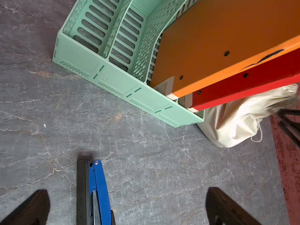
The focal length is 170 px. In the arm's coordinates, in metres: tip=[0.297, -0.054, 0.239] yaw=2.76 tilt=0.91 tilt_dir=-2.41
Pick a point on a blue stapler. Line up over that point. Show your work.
Blue stapler: at (95, 209)
Where the gripper would land: (63, 173)
Error right in the image ≈ 0.050 m
Error up in the image ≈ -0.052 m
Image right, in the arm's axes = (cos(yaw), sin(yaw)) = (cos(2.76), sin(2.76)) = (-0.928, 0.372)
Image up, in the arm's axes = (-sin(yaw), cos(yaw)) = (-0.372, -0.928)
Move = error right × image right + error up × image up = 0.050 × (-0.928, 0.372) + (-0.052) × (-0.372, -0.928) = (-0.027, 0.067) m
New position = tip + move = (0.297, -0.054) + (-0.027, 0.067) = (0.270, 0.013) m
Length of the move = √((-0.027)² + 0.067²) = 0.072 m
Already lined up (within 0.02 m)? 0.072 ≥ 0.02, so no
